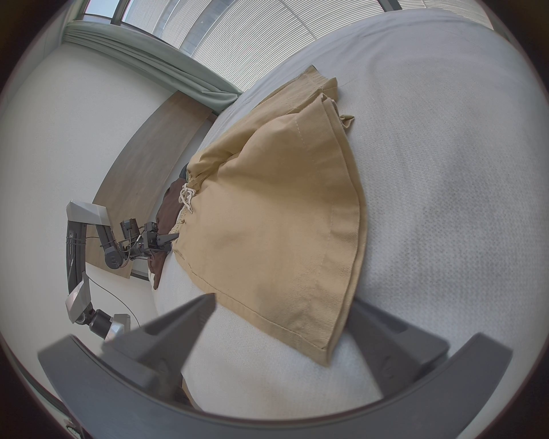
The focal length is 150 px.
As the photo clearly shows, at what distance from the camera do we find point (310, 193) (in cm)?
11.0

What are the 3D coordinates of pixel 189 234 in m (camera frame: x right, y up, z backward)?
(-0.174, -0.029, -0.280)

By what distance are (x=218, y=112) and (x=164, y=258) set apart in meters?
1.299

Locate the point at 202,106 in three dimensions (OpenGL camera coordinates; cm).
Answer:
(-64.1, 102.5, -105.4)

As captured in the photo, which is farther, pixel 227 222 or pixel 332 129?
pixel 227 222

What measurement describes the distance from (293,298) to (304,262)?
0.025m

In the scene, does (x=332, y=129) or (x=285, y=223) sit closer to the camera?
(x=332, y=129)

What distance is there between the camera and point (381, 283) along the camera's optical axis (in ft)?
0.198

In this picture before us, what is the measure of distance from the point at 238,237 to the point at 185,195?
1.112ft

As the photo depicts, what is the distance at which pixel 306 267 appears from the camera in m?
0.094

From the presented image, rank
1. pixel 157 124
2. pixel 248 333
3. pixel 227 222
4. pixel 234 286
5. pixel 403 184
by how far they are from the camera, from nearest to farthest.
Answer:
1. pixel 403 184
2. pixel 248 333
3. pixel 234 286
4. pixel 227 222
5. pixel 157 124

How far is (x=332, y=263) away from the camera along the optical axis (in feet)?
0.274

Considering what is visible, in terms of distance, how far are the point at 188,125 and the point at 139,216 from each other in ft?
2.618

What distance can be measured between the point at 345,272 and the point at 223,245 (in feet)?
0.451

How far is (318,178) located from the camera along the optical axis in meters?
0.099

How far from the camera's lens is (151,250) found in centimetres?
34.1

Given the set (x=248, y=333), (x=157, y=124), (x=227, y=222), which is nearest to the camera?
(x=248, y=333)

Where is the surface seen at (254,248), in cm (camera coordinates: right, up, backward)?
(-1.8, -2.6, -13.5)

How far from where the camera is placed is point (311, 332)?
0.237 ft

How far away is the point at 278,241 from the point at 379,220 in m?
0.074

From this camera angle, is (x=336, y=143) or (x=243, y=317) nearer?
(x=336, y=143)

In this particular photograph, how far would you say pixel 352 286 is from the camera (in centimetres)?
7.0

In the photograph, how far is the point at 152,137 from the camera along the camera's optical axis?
0.792 m
